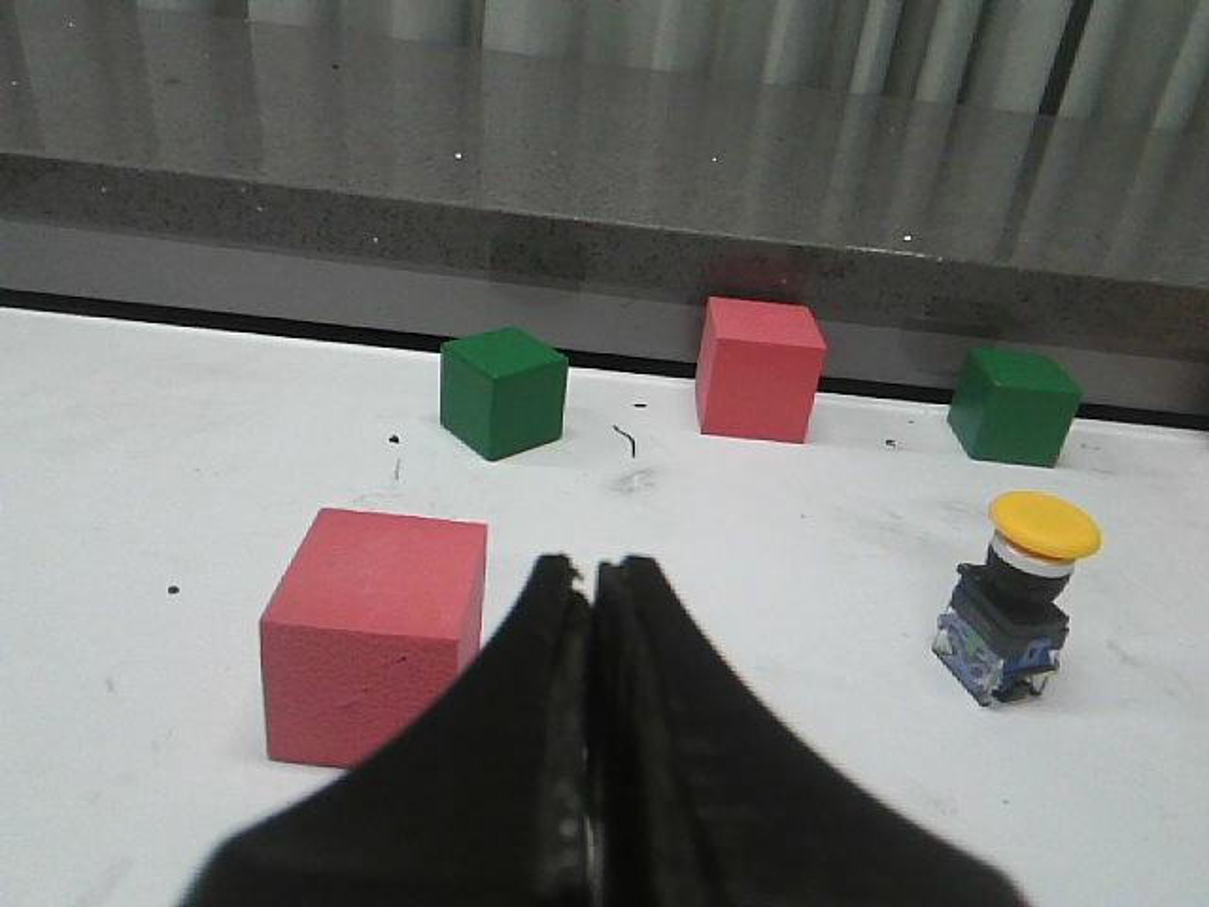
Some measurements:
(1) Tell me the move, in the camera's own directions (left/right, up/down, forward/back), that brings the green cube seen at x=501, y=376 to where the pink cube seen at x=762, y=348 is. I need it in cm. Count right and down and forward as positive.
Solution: (13.5, -1.7, 4.2)
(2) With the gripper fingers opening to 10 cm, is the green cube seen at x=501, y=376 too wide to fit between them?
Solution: No
